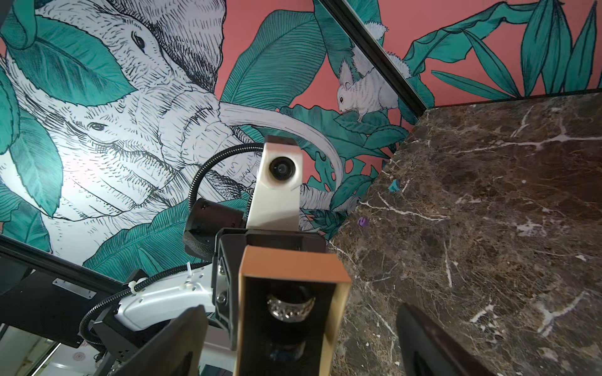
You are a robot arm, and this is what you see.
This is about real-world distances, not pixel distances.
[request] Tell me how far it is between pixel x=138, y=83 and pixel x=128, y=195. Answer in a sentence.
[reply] The vector from pixel x=138, y=83 to pixel x=128, y=195 has a length of 283 millimeters.
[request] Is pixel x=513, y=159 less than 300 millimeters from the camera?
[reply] no
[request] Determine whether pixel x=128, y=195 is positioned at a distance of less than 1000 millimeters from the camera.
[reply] yes
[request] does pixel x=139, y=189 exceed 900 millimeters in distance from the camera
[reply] no
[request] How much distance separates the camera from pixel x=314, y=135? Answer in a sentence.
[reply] Along the camera's viewing axis, pixel x=314, y=135 is 645 millimeters out.
